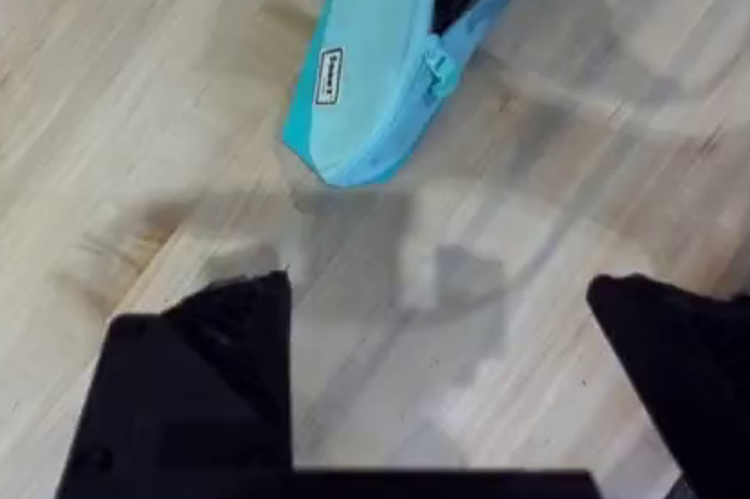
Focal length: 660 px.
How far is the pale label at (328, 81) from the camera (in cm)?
38.9
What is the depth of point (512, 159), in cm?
43.3
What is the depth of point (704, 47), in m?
0.441
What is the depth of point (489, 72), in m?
0.435
